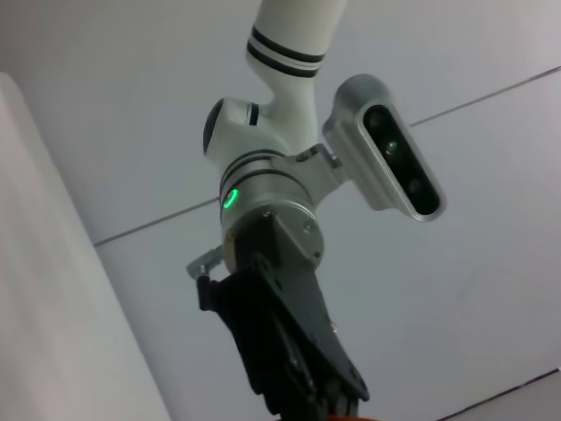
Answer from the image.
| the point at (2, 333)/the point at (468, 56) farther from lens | point at (468, 56) |
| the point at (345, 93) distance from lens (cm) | 37.3 |
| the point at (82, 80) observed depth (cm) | 79.5 |
